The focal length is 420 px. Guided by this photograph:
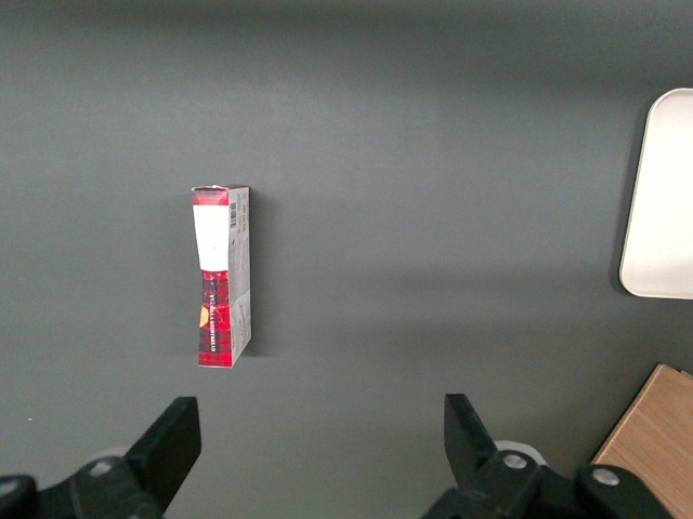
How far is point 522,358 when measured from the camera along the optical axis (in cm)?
57.7

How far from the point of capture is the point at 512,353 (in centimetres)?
57.5

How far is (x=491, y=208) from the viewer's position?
1.749 ft

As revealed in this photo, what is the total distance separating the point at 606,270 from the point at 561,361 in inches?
5.40

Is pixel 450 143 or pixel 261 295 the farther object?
pixel 261 295

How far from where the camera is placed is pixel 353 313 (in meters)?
0.561

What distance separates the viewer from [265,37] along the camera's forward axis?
490 millimetres

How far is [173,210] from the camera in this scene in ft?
1.738

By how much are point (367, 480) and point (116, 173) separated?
0.543 meters

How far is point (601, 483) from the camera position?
0.090 meters

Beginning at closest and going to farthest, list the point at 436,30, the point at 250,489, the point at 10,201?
the point at 436,30
the point at 10,201
the point at 250,489

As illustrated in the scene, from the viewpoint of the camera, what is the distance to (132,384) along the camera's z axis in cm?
58.0

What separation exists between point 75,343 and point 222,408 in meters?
0.217

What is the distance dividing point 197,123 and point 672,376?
69.5cm

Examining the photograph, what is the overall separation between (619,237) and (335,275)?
0.374 meters

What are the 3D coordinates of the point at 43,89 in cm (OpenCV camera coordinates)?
(-36.6, -21.1, 50.1)

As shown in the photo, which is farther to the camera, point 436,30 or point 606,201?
point 606,201

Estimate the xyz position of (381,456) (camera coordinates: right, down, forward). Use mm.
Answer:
(47, 278, 607)

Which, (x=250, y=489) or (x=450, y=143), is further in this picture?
(x=250, y=489)

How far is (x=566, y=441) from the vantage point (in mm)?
607

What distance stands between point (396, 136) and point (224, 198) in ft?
0.728

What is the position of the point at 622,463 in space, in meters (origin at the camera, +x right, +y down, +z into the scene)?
(0.372, 0.271, 0.570)

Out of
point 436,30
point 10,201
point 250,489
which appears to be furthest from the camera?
point 250,489
